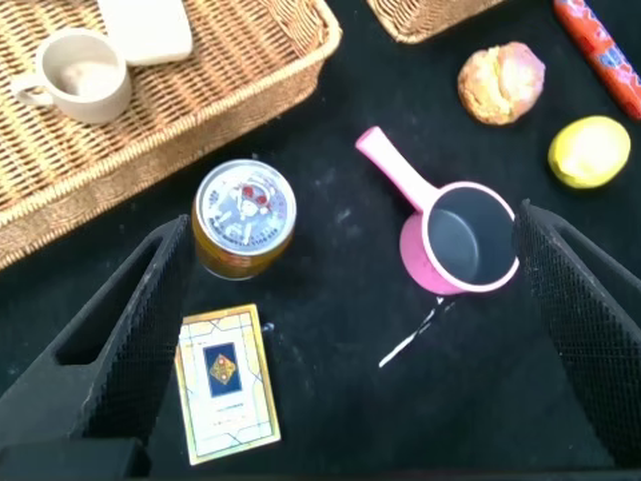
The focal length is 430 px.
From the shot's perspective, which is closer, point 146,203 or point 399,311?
point 146,203

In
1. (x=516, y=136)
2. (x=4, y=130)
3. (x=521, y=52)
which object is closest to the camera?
(x=4, y=130)

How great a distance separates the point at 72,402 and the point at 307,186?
0.305m

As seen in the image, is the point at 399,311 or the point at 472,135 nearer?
the point at 399,311

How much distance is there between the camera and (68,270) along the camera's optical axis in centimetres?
30.3

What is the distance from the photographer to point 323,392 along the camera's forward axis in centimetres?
32.8

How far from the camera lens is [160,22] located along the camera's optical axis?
1.070 ft

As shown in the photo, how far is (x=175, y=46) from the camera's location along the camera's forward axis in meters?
0.327

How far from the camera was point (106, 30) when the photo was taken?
1.119ft

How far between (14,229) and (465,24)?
0.446 meters

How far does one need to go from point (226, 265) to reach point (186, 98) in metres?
0.161

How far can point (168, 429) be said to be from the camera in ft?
0.970

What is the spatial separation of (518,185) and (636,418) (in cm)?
38.2

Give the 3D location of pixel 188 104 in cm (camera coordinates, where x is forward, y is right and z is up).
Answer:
(34.9, -10.7, 11.0)

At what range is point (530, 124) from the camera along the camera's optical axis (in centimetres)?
44.4

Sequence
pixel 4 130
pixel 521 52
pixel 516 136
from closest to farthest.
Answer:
pixel 4 130 < pixel 521 52 < pixel 516 136

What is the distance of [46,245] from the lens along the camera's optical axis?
0.303m

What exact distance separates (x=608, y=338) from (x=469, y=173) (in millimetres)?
348

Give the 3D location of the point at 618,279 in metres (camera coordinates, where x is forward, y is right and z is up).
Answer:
(0.090, 0.062, -0.008)

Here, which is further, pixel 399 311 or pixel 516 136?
pixel 516 136

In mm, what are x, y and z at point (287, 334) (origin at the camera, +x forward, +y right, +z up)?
(331, -25, -72)

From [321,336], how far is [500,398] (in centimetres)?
16.6

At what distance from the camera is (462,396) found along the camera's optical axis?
1.171 feet
